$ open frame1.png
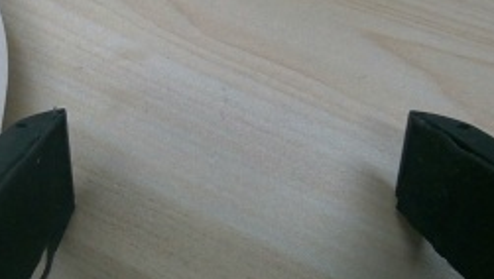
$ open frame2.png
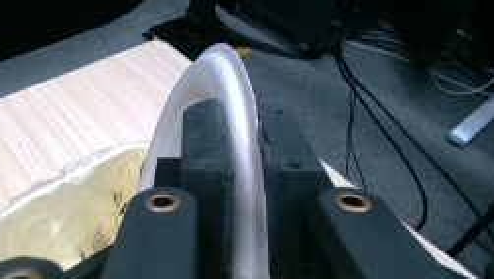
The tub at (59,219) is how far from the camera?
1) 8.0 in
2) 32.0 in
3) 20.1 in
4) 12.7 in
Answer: 4
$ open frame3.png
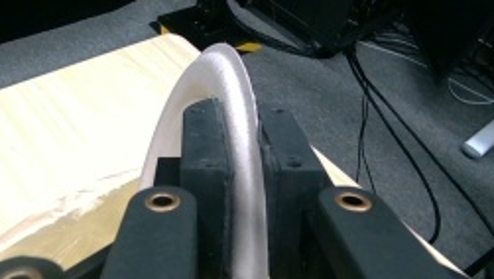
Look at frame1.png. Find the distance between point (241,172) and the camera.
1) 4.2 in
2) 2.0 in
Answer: 1
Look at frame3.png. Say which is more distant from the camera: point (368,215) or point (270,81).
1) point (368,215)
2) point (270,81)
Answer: 2
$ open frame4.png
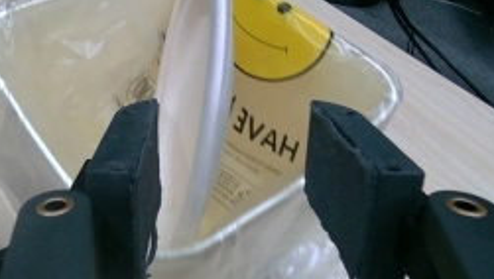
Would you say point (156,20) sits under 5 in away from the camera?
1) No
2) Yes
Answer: 1
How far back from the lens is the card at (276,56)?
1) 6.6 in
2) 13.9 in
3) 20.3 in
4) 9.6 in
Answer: 4
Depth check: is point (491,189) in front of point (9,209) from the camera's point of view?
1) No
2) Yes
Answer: 1
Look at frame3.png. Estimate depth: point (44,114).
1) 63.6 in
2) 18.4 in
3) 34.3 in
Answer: 2
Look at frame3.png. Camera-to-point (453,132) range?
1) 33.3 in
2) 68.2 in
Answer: 2
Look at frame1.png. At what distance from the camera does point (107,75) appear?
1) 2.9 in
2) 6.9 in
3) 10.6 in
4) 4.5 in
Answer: 4
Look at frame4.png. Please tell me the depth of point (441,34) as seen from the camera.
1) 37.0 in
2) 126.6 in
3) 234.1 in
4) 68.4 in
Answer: 4
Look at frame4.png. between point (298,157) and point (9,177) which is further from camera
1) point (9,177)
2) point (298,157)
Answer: 2
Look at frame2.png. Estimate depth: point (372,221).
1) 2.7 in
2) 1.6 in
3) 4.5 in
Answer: 1
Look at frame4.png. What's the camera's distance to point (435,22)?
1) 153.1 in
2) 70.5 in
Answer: 2
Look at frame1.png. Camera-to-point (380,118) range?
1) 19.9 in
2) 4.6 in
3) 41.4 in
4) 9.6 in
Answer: 2
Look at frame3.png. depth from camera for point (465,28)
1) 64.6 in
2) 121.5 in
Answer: 1
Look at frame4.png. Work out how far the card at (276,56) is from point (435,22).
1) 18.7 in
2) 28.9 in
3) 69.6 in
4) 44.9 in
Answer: 3
